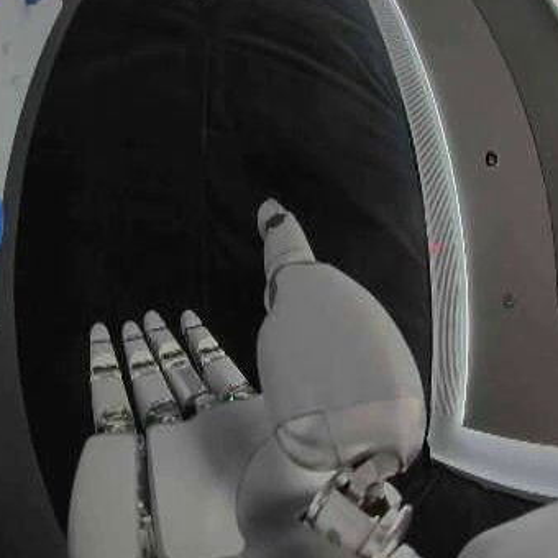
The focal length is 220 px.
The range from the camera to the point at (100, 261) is 46.9 centimetres.
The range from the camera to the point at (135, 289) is 51.1 centimetres.
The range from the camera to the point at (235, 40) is 67.5 centimetres.
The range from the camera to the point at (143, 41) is 50.8 centimetres.
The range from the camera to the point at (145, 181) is 53.1 centimetres.
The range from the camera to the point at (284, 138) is 74.6 centimetres.
